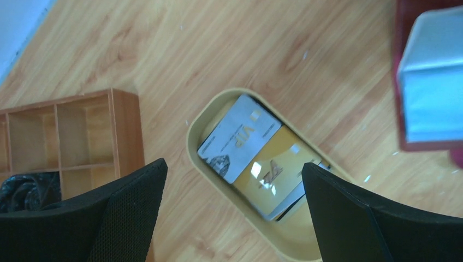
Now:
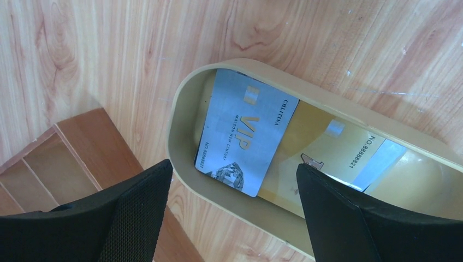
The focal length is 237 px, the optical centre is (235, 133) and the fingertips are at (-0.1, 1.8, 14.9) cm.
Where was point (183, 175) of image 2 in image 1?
[190, 152]
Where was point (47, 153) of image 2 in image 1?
[74, 111]
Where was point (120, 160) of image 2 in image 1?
[133, 135]
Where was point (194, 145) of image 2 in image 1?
[201, 138]
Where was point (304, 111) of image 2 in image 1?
[281, 133]
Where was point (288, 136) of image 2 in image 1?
[267, 146]
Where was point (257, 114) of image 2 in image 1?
[254, 127]
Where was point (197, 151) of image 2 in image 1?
[204, 141]
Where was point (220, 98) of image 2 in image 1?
[236, 111]
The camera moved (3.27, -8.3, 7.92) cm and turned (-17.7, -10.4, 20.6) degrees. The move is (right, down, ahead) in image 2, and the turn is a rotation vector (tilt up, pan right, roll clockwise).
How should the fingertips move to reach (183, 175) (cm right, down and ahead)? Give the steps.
Same point in image 1: (190, 152)
Lens distortion: small
Without the rotation = (190, 152) rotated by (17.7, 10.4, -20.6) degrees = (229, 87)
Disparity in y = 87 - 175 = -88 px
Pixels from centre = 87 - 133 = -46 px
Depth = (focal length * move down - pixels from centre * move ahead) / disparity = (237 * (-8.3) - (-46) * 7.92) / (-88) = (-1967.1 - (-364.32)) / (-88) = -1602.78 / (-88) = 18.2 cm
Right of the camera = (x - centre x) * depth / focal length = (183 - 235) * 18.2 / 237 = -4.0 cm
Down from the camera = (y - centre y) * depth / focal length = (175 - 133) * 18.2 / 237 = 3.2 cm
From the fingertips = (right, down, depth) - fingertips = (-4.0, 3.2, 18.2) - (-0.1, 1.8, 14.9) = (-3.9, 1.4, 3.3) cm
If I closed now, would that point be between the fingertips? no
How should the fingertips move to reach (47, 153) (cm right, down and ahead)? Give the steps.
Same point in image 1: (74, 111)
Lens distortion: small
Without the rotation = (74, 111) rotated by (17.7, 10.4, -20.6) degrees = (115, 90)
Disparity in x = 115 - 47 = 68 px
Pixels from centre = 115 - 235 = -120 px
Depth = (focal length * move right - pixels from centre * move ahead) / disparity = (237 * 3.27 - (-120) * 7.92) / 68 = (774.99 - (-950.4)) / 68 = 1725.39 / 68 = 25.4 cm
Right of the camera ≈ -20.5 cm
Down from the camera ≈ 2.1 cm
From the fingertips = (right, down, depth) - fingertips = (-20.5, 2.1, 25.4) - (-0.1, 1.8, 14.9) = (-20.4, 0.3, 10.5) cm
If I closed now, would that point be between the fingertips? no
